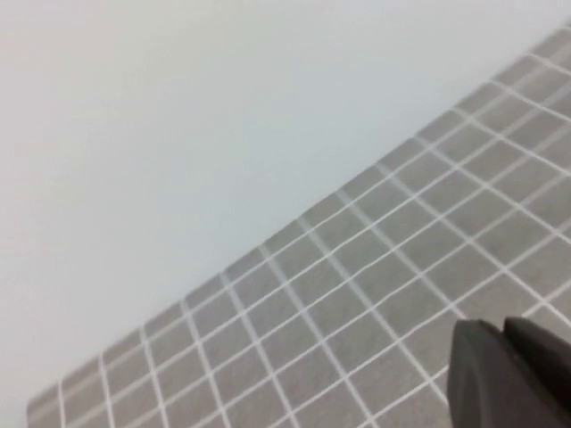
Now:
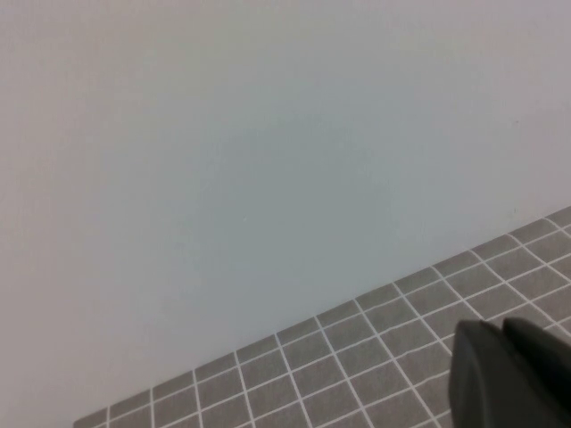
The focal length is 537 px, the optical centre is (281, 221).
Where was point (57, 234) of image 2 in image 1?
out of view
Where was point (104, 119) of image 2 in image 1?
out of view
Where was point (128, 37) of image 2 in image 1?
out of view
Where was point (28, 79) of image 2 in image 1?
out of view
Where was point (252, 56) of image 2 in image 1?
out of view
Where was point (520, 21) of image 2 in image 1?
out of view
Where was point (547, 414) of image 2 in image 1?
on the gripper
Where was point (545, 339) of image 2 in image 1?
on the gripper
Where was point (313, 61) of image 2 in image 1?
out of view
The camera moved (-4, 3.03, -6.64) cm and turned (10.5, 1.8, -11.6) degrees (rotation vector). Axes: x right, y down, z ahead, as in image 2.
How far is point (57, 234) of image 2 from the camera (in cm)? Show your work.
Same point in image 1: out of view, so can't triangulate
Depth ≈ 40.9 cm
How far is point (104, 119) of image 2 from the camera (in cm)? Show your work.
Same point in image 1: out of view, so can't triangulate
Depth ≈ 37.6 cm
